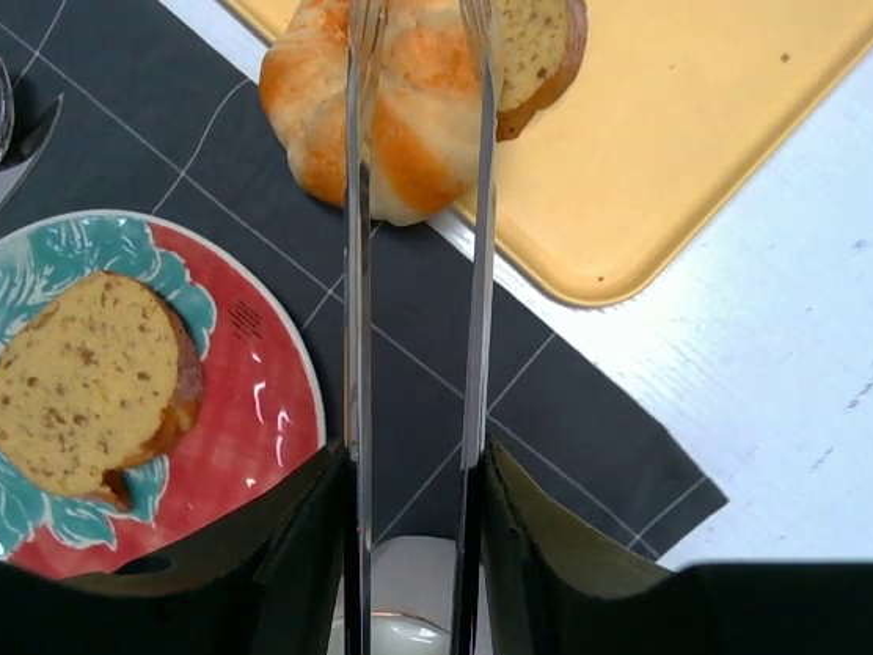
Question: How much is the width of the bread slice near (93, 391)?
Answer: Just about 3.4 in.

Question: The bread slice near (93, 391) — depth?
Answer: I'd estimate 11.2 in.

